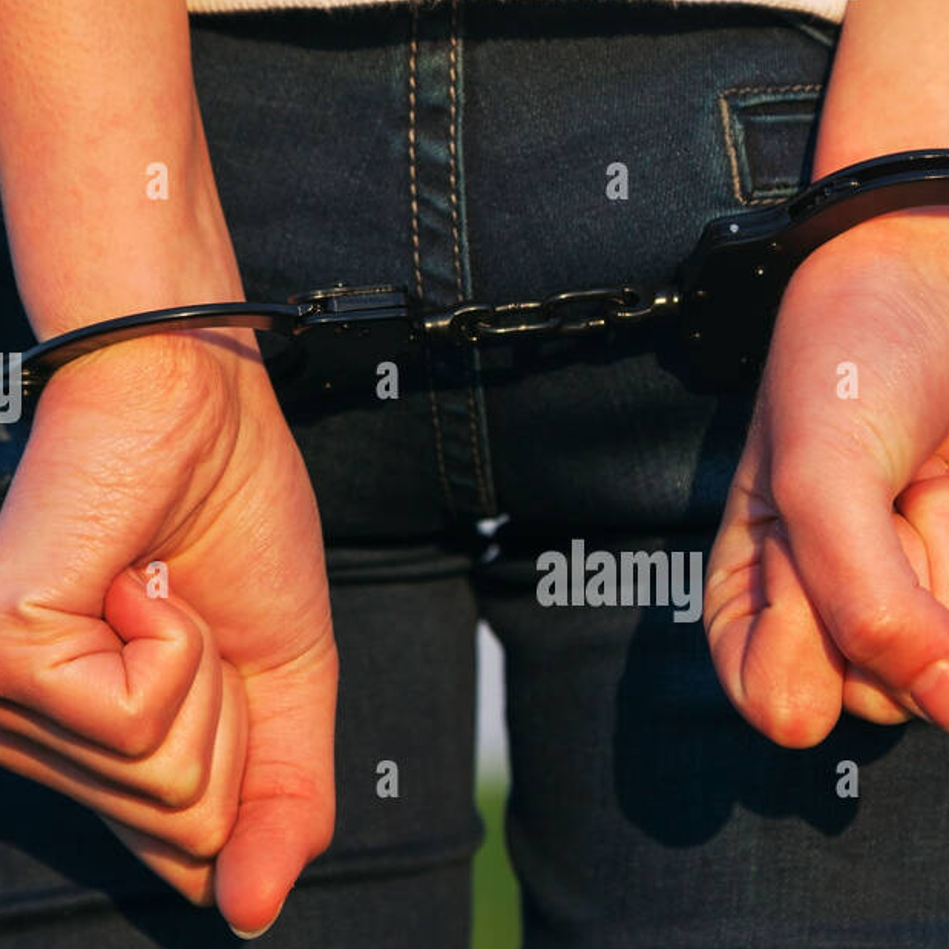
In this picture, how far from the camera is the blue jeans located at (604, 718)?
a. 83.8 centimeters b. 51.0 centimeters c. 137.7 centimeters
b
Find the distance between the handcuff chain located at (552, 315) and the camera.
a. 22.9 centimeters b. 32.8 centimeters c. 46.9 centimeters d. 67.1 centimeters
c
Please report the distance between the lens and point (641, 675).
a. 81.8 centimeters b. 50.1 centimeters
b
